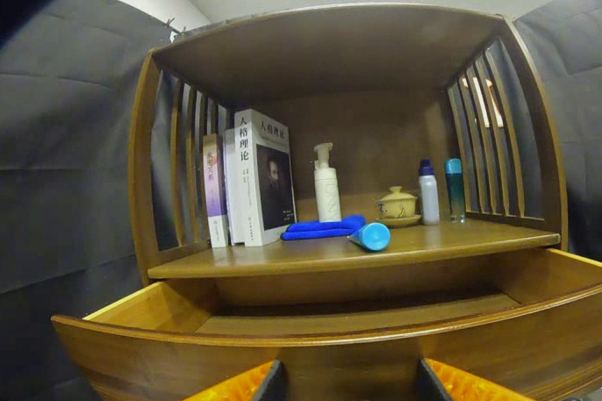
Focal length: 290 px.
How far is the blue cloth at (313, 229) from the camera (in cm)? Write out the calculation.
Real size ≈ 14.9 cm
Edge pixels: (281, 234), (364, 223)
Size in pixels = sqrt((364 - 281)^2 + (234 - 223)^2) = 84 px
Distance = focal length * real size / size in pixels = 290 * 14.9 / 84 = 51.4 cm
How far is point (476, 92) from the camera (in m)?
0.437
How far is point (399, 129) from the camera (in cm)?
61.5
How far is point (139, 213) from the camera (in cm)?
29.7
